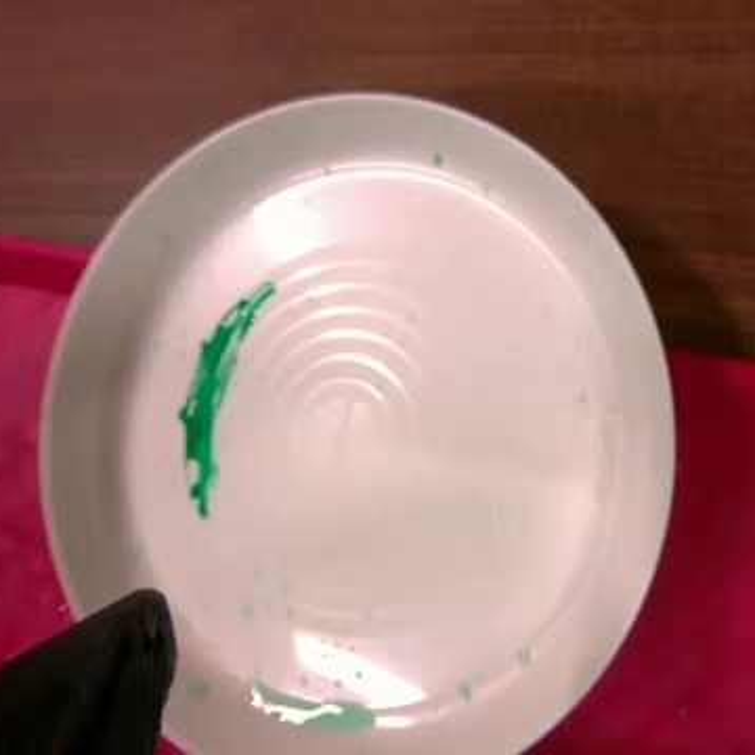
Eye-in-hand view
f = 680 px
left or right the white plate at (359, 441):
Left.
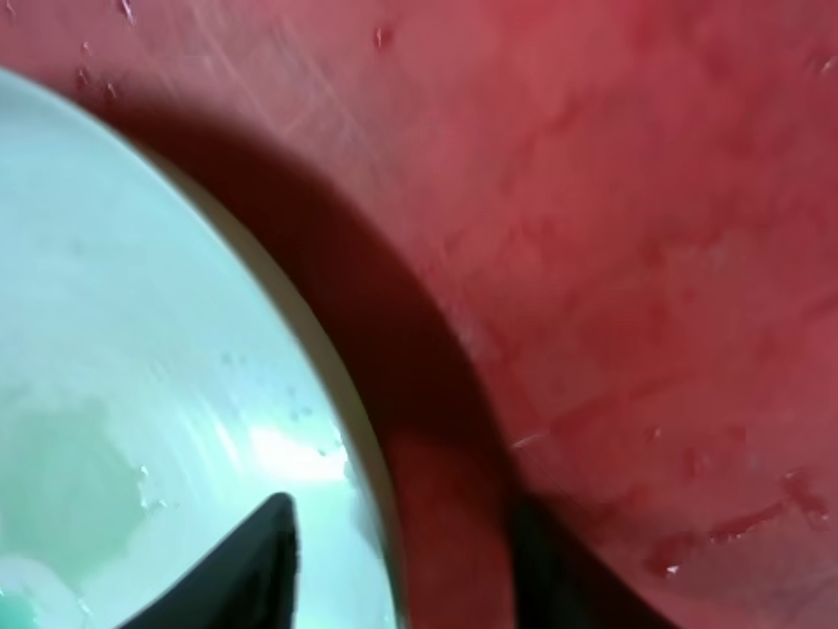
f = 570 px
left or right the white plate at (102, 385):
Left.
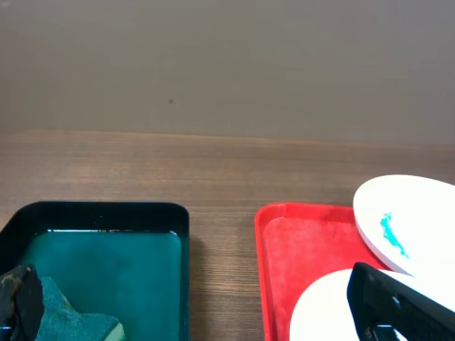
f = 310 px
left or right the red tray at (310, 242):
Right.
